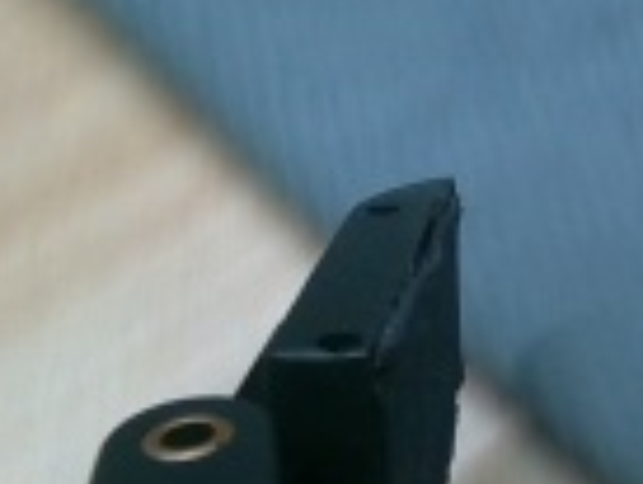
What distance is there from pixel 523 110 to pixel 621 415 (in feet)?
0.157

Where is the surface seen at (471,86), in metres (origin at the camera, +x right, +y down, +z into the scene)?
(0.022, -0.023, 0.148)

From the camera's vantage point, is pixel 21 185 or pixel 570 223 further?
pixel 21 185

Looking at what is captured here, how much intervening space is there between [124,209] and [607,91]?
6.9 centimetres

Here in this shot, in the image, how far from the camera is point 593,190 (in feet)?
0.441

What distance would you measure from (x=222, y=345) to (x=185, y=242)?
0.017 metres

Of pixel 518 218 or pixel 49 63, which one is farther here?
pixel 49 63

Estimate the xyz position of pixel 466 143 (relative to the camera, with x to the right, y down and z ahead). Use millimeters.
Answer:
(21, -14, 143)

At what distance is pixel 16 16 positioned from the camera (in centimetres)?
17.1

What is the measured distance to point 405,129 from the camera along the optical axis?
146mm

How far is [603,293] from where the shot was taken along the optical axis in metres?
0.127

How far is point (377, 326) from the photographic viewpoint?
0.243 feet

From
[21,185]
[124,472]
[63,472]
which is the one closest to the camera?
[124,472]

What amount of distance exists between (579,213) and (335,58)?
1.78 inches

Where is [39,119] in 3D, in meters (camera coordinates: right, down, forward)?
(-0.039, -0.018, 0.159)

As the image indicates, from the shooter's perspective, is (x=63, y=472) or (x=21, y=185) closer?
(x=63, y=472)

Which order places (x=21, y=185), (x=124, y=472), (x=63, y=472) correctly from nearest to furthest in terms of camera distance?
(x=124, y=472) < (x=63, y=472) < (x=21, y=185)

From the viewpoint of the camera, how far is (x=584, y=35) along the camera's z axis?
0.149 metres

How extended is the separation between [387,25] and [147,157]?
4.0 cm

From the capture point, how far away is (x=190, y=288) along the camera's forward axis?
0.458 feet

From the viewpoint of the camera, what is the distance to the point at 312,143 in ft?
0.484

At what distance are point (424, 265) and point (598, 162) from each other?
61mm

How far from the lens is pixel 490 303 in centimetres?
12.9
